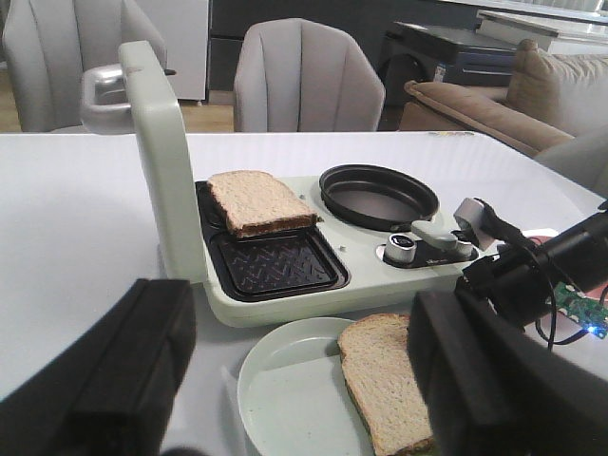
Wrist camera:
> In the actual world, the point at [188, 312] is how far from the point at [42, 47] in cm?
166.9
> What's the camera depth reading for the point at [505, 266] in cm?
41.8
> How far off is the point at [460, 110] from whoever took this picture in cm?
178.2
